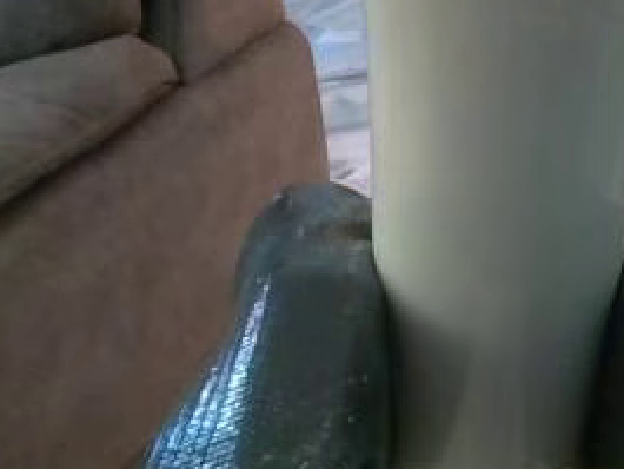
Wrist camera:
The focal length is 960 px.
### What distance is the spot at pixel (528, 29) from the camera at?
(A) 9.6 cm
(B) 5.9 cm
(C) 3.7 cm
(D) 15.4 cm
B

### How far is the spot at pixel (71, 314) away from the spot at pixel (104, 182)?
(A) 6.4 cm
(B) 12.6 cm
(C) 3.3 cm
B

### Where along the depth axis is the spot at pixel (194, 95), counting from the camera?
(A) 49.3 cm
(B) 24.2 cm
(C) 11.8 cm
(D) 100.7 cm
D

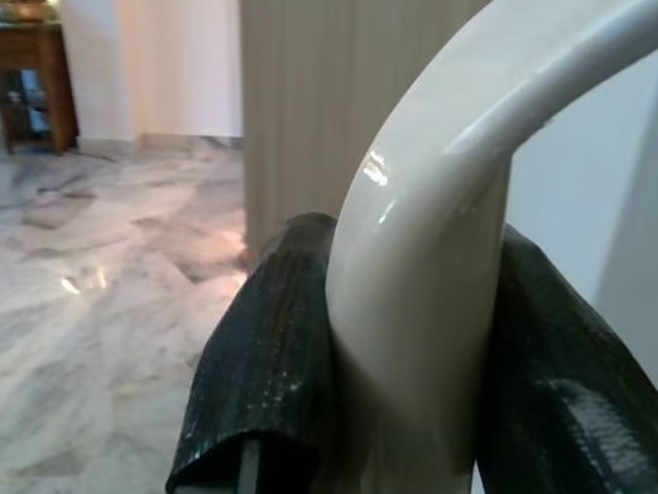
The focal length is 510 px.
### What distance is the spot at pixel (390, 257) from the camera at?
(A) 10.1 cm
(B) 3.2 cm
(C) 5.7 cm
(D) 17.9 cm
C

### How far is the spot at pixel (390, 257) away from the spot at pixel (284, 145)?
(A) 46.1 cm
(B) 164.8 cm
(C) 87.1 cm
C

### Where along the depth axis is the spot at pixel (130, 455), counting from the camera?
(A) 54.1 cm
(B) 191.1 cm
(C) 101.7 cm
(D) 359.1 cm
C

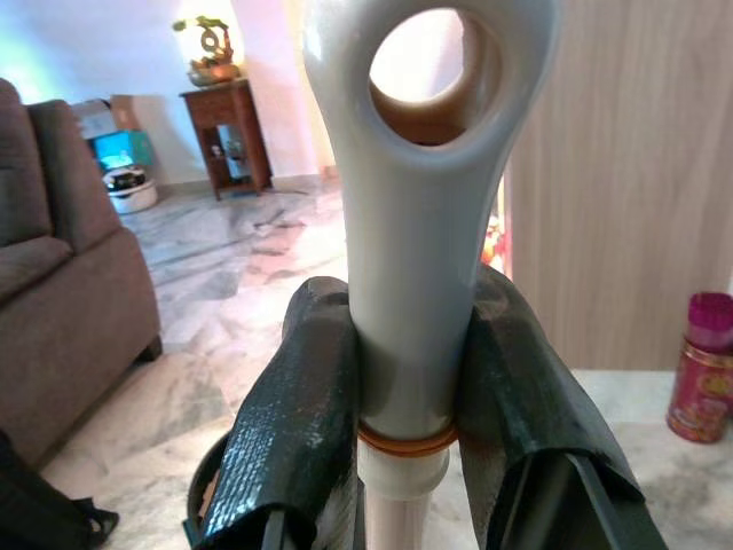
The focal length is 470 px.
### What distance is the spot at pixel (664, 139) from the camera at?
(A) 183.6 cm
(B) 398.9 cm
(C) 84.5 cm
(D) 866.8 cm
C

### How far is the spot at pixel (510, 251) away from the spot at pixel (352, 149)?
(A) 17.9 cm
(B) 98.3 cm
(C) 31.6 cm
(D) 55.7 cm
B

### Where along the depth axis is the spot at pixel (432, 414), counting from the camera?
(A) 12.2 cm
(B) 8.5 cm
B

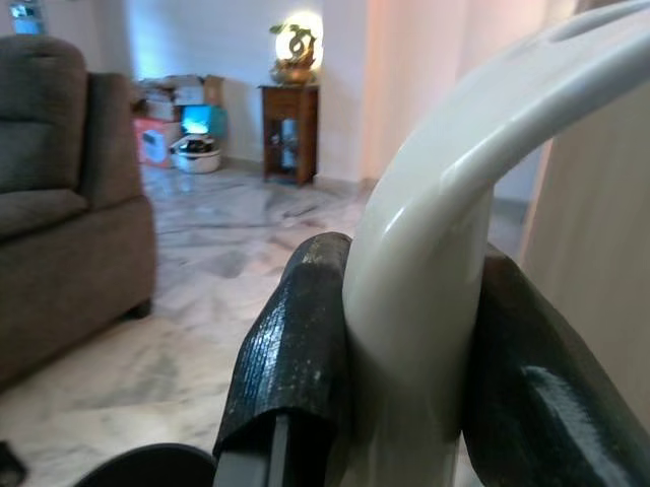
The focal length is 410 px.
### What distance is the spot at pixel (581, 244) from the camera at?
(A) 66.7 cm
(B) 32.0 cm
A

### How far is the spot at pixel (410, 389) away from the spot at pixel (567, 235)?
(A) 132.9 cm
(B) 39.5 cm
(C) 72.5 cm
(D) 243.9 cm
C

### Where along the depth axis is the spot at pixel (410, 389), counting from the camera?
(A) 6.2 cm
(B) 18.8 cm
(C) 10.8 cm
A

